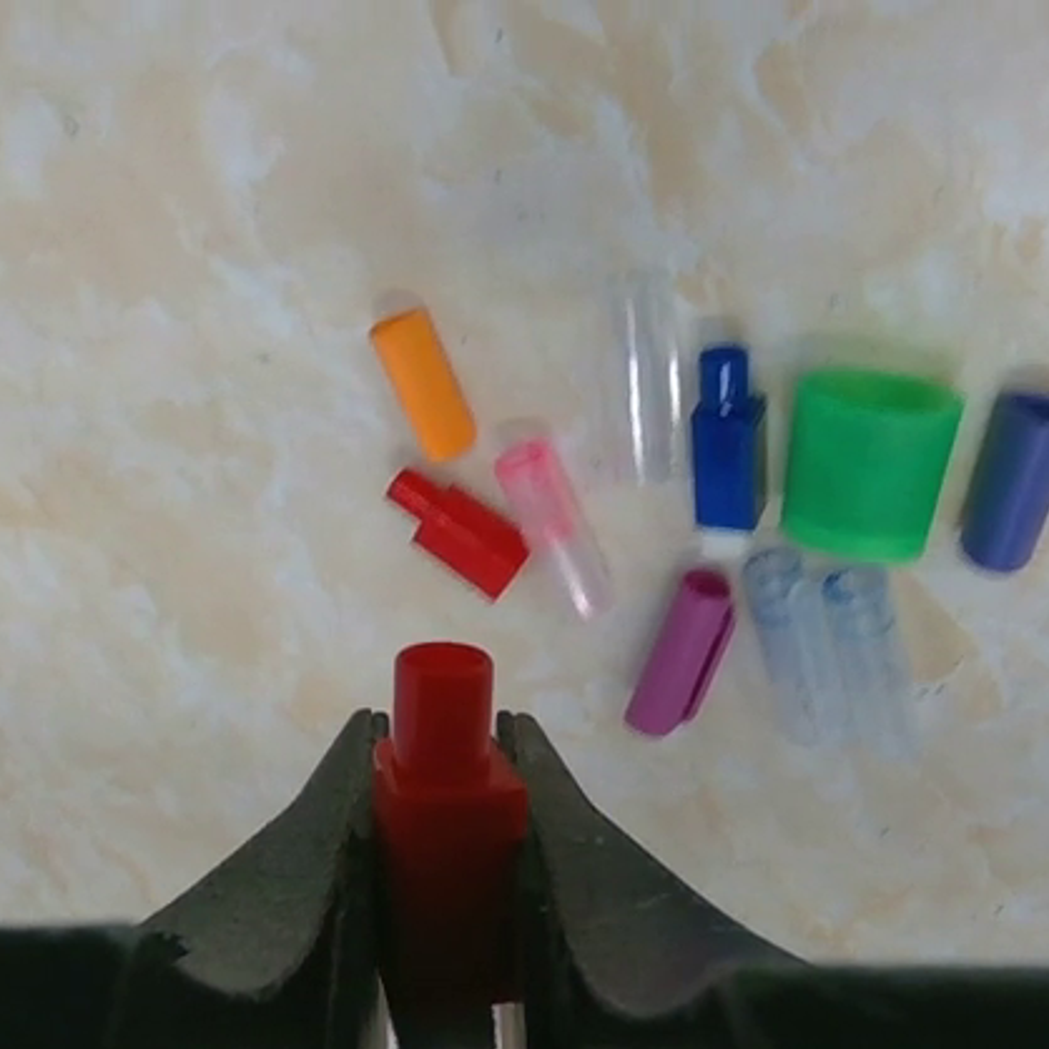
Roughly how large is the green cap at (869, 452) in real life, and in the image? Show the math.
Real size ≈ 3.2 cm
Endpoints: (852, 557), (883, 371)
Apparent size = √((883 - 852)² + (557 - 371)²) = 189 px
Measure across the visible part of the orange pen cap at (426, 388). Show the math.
Real size ≈ 3.1 cm
Endpoints: (394, 314), (455, 454)
Apparent size = √((455 - 394)² + (454 - 314)²) = 153 px
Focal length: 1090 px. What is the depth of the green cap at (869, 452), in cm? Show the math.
Depth = focal length × real size / apparent size = 1090 × 3.2 / 189 = 18.5 cm
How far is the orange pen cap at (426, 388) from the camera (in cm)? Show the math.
Depth = focal length × real size / apparent size = 1090 × 3.1 / 153 = 22.1 cm
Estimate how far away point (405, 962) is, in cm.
9.9
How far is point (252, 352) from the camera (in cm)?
24.6
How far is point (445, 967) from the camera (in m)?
0.100
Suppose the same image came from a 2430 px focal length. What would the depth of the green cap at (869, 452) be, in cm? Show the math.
Depth = focal length × real size / apparent size = 2430 × 3.2 / 189 = 41.1 cm
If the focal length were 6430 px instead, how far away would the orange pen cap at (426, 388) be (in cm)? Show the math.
Depth = focal length × real size / apparent size = 6430 × 3.1 / 153 = 130.3 cm
